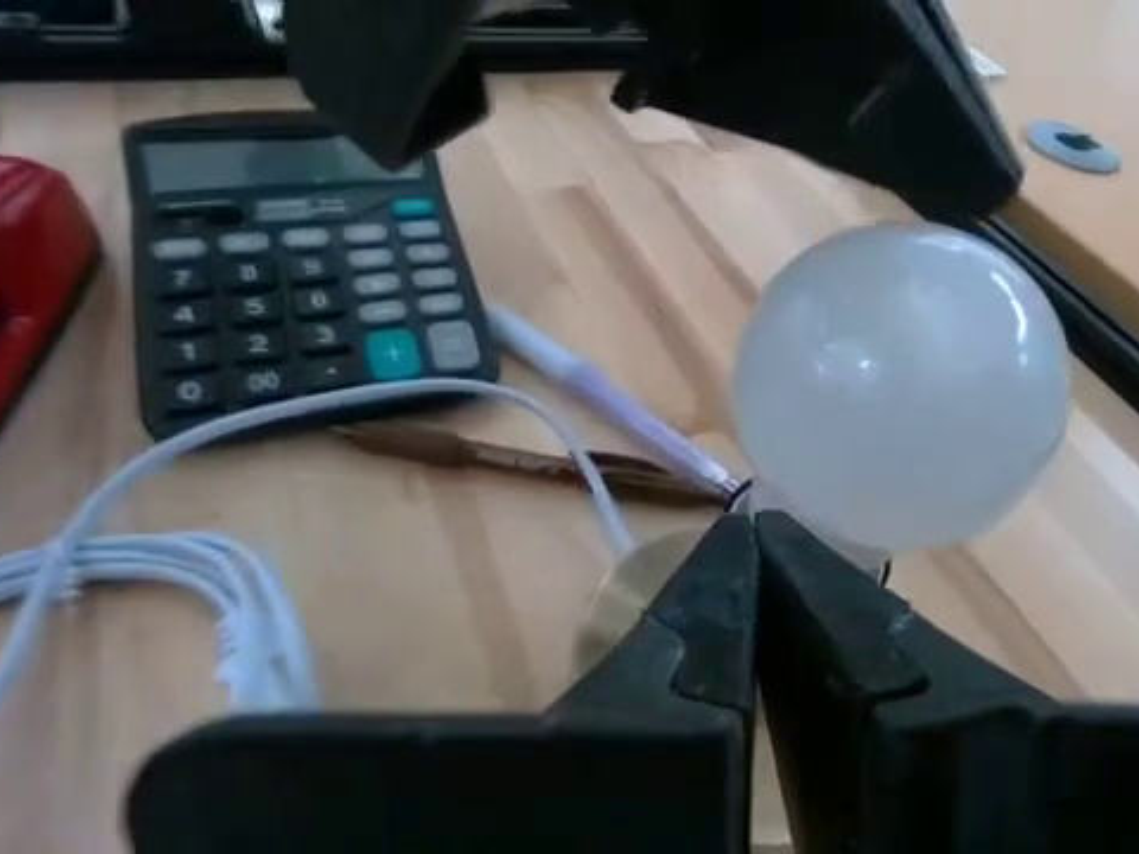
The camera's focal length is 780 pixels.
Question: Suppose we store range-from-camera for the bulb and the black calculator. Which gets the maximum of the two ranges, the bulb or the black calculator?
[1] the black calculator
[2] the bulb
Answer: 1

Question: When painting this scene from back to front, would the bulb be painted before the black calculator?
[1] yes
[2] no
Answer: 2

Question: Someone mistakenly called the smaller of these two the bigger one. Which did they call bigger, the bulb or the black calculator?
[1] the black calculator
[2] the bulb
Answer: 2

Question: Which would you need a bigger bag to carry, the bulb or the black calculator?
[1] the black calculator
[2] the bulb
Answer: 1

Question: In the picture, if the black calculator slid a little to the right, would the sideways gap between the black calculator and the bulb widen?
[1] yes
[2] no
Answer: 2

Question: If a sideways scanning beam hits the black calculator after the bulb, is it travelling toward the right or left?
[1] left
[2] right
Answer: 1

